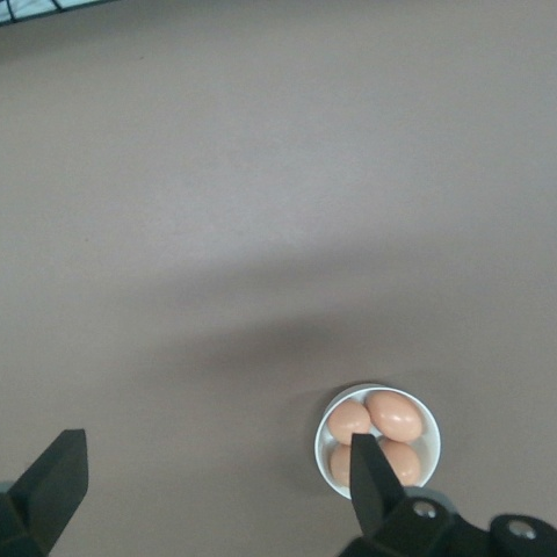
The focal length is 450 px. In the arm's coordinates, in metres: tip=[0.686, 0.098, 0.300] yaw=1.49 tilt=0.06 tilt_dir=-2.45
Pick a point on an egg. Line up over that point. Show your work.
Egg: at (395, 414)
Going straight down, the gripper lands at: (251, 316)
Offset right in the image ≈ 0.137 m
Offset up in the image ≈ -0.089 m
Image right, in the arm's axes = (cos(yaw), sin(yaw)) = (cos(1.49), sin(1.49)) = (0.081, 0.997)
Image up, in the arm's axes = (-sin(yaw), cos(yaw)) = (-0.997, 0.081)
Move = offset right × image right + offset up × image up = 0.137 × (0.081, 0.997) + (-0.089) × (-0.997, 0.081) = (0.100, 0.129) m
Goal = tip + move = (0.686, 0.098) + (0.100, 0.129) = (0.786, 0.227) m
Distance to move = √(0.100² + 0.129²) = 0.163 m
Lined up before moving (within 0.02 m)? 0.163 ≥ 0.02, so no
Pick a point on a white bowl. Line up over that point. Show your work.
White bowl: at (426, 446)
Going straight down, the gripper lands at: (251, 316)
Offset right in the image ≈ 0.173 m
Offset up in the image ≈ -0.126 m
Image right, in the arm's axes = (cos(yaw), sin(yaw)) = (cos(1.49), sin(1.49)) = (0.081, 0.997)
Image up, in the arm's axes = (-sin(yaw), cos(yaw)) = (-0.997, 0.081)
Move = offset right × image right + offset up × image up = 0.173 × (0.081, 0.997) + (-0.126) × (-0.997, 0.081) = (0.140, 0.162) m
Goal = tip + move = (0.686, 0.098) + (0.140, 0.162) = (0.826, 0.260) m
Distance to move = √(0.140² + 0.162²) = 0.214 m
Lined up before moving (within 0.02 m)? 0.214 ≥ 0.02, so no
